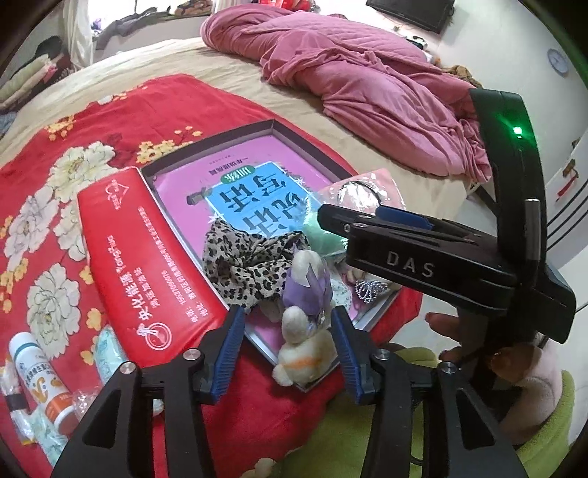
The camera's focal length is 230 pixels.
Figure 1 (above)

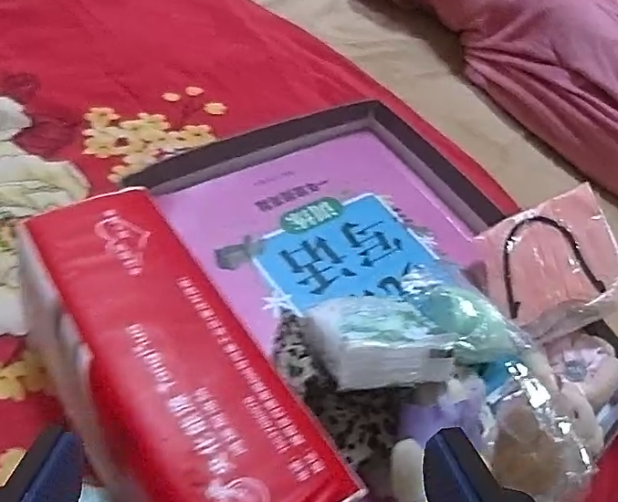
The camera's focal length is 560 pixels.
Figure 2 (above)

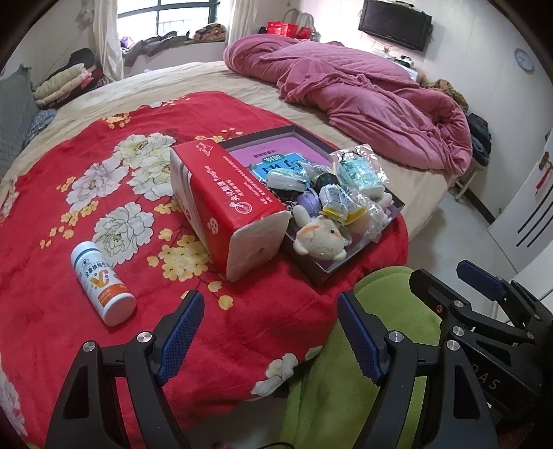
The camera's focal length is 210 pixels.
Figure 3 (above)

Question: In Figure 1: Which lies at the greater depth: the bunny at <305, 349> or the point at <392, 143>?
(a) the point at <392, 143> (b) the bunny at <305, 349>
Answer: (a) the point at <392, 143>

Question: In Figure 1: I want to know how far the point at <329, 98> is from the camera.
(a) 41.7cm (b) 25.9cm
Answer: (a) 41.7cm

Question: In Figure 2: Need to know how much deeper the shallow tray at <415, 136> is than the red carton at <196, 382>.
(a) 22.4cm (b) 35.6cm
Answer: (a) 22.4cm

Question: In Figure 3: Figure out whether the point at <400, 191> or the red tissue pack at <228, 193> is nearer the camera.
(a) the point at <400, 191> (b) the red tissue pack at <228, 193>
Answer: (b) the red tissue pack at <228, 193>

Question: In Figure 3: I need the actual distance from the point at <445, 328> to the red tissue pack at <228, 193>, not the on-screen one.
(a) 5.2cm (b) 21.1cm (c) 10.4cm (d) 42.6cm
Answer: (b) 21.1cm

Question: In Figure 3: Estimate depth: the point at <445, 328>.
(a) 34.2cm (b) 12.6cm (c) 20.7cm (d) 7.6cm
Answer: (d) 7.6cm

